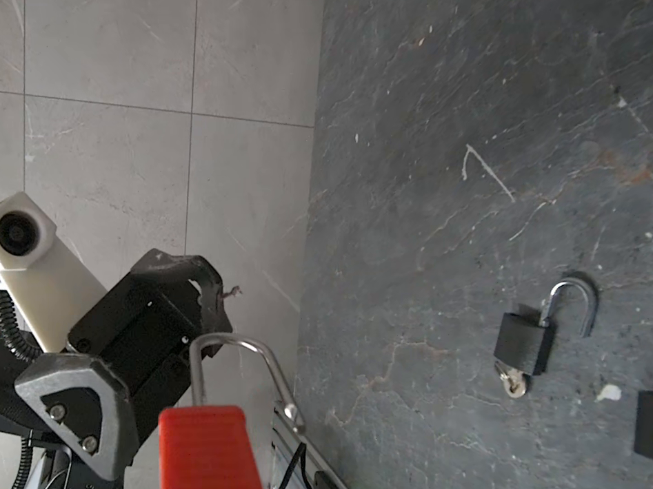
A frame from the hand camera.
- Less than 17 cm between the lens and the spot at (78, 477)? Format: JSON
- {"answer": false}
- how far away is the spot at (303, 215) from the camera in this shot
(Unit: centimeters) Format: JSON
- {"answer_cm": 80.8}
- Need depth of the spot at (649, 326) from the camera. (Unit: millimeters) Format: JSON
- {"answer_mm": 265}
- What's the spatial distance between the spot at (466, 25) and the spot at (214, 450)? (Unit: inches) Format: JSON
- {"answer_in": 15.9}
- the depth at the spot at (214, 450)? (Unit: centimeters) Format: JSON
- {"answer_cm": 8.8}
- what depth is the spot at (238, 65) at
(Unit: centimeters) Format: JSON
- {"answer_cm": 76.6}
